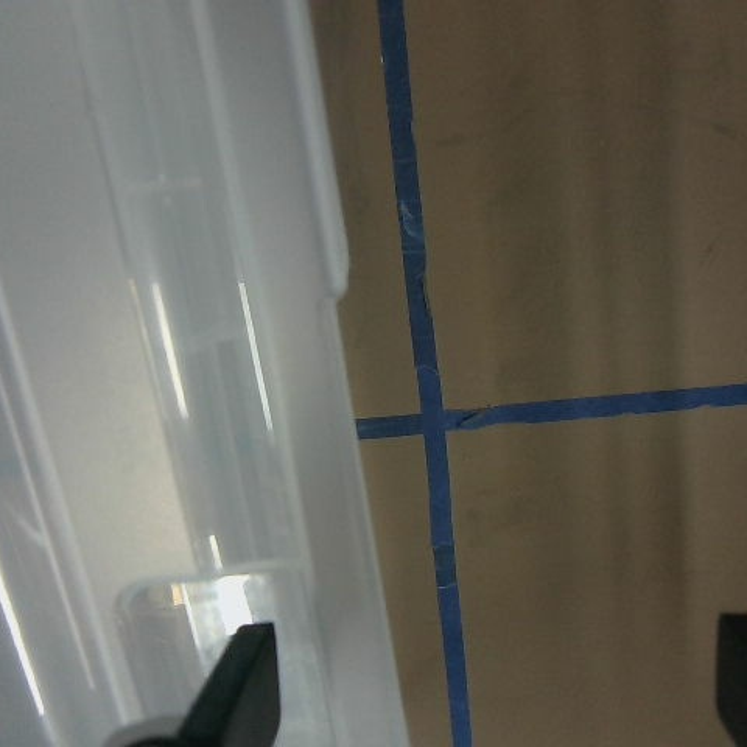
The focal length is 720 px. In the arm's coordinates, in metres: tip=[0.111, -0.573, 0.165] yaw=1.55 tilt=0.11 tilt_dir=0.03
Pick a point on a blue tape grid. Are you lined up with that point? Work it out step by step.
Blue tape grid: pixel (430, 424)
Spot straight below the gripper: (463, 421)
Gap right in the image: about -0.014 m
Gap up in the image: about 0.000 m
Image right, in the arm's axes = (cos(yaw), sin(yaw)) = (cos(1.55), sin(1.55)) = (0.021, 1.000)
Image up, in the arm's axes = (-sin(yaw), cos(yaw)) = (-1.000, 0.021)
Move = gap right * image right + gap up * image up = -0.014 * (0.021, 1.000) + 0.000 * (-1.000, 0.021) = (0.000, -0.014) m
New position = tip + move = (0.111, -0.573) + (0.000, -0.014) = (0.111, -0.587) m
Length of the move = sqrt(0.000^2 + (-0.014)^2) = 0.014 m
Lined up (within 0.02 m)? 0.014 < 0.02, so yes
